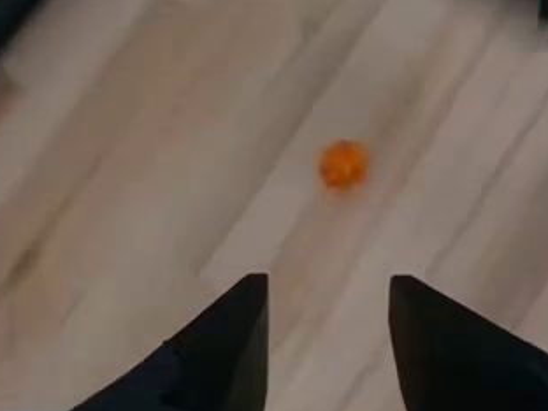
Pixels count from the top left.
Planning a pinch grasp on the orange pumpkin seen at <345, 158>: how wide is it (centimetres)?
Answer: 2.2
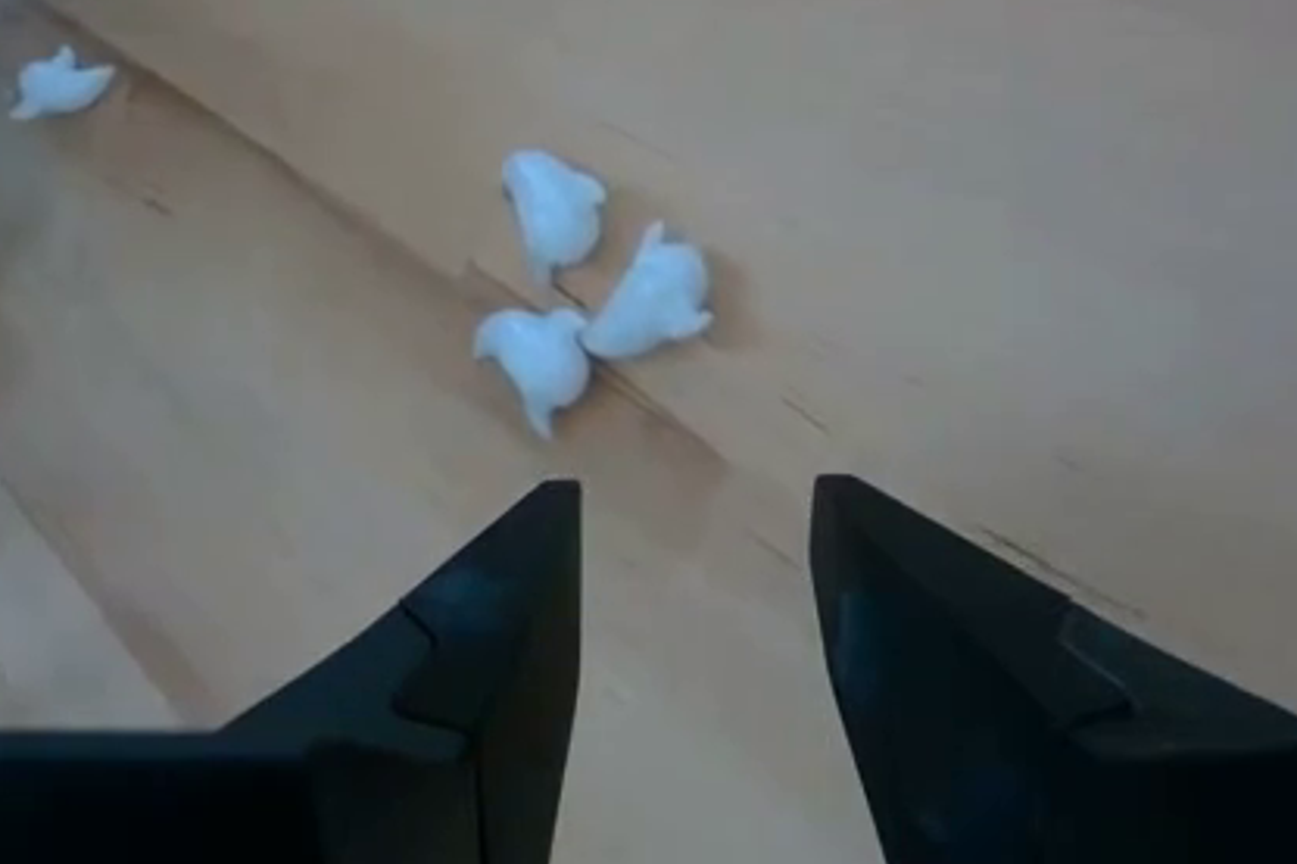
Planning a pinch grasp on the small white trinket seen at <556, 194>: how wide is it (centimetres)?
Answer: 1.7
